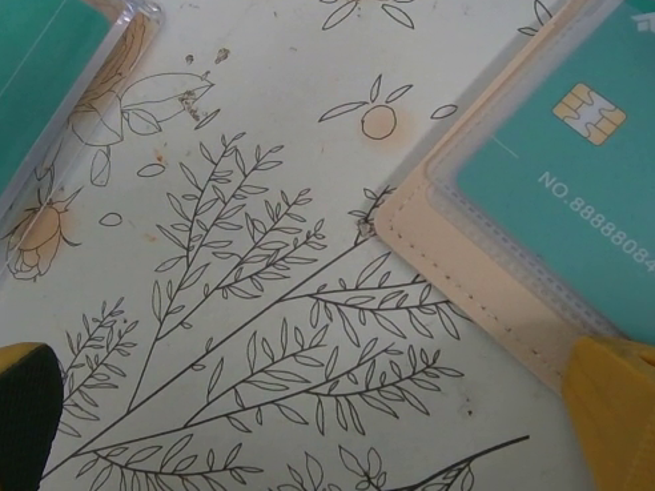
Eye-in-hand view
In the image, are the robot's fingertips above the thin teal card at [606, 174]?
no

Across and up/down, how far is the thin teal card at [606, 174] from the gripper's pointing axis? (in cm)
right 5.7 centimetres, then up 2.8 centimetres

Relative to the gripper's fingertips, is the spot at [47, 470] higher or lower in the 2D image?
lower

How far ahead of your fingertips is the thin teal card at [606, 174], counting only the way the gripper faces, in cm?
2.1 centimetres

